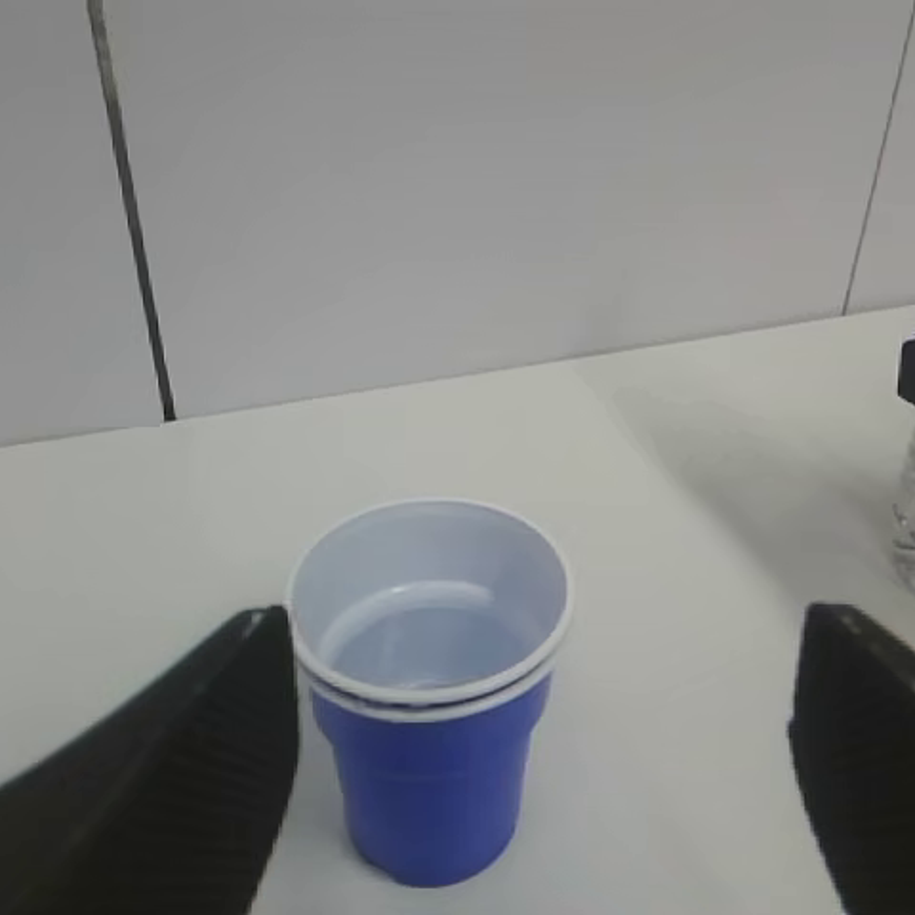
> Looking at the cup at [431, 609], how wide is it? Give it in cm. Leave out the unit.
5.8
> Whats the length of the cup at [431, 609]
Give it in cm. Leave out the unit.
9.7
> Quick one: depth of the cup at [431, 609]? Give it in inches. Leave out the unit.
10.3
